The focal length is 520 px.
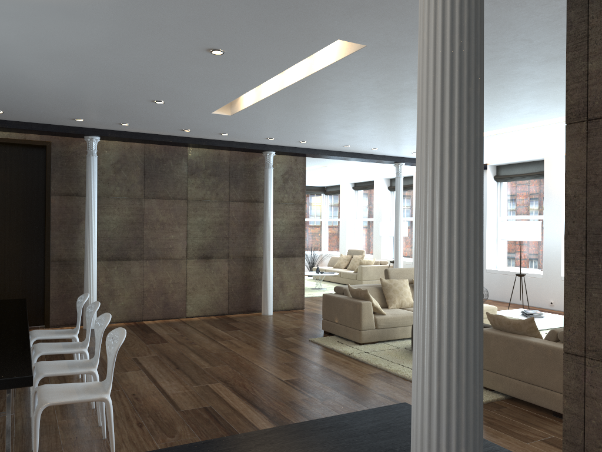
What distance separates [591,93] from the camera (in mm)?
2207

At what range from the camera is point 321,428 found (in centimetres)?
163

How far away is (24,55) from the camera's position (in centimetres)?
442

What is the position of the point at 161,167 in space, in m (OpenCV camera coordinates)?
(-2.30, -0.97, 8.64)

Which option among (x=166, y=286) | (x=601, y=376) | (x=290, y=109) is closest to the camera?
(x=601, y=376)

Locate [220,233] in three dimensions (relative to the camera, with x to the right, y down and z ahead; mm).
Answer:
(-1415, 139, 9124)

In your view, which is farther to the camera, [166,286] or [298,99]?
[166,286]

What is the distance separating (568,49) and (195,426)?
3557 millimetres

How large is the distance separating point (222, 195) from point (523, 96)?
523 centimetres

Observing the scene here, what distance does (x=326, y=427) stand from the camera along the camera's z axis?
164 cm

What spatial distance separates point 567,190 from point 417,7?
171cm

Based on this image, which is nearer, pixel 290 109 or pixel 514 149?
pixel 290 109

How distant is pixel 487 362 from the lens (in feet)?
16.4

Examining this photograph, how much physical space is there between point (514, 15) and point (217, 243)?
21.5 ft

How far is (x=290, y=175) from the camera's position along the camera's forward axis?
32.1ft

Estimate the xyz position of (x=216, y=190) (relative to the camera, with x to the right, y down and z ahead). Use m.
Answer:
(-1.47, -0.62, 9.09)

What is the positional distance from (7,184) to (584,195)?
25.9ft

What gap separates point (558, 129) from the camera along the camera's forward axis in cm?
746

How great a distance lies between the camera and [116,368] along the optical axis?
5686 millimetres

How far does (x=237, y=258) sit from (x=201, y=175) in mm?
1594

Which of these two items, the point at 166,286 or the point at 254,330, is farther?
the point at 166,286

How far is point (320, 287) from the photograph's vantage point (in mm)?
13414

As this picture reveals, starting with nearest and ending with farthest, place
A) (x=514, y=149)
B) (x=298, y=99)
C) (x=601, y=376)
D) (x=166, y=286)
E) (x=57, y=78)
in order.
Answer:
(x=601, y=376) → (x=57, y=78) → (x=298, y=99) → (x=166, y=286) → (x=514, y=149)
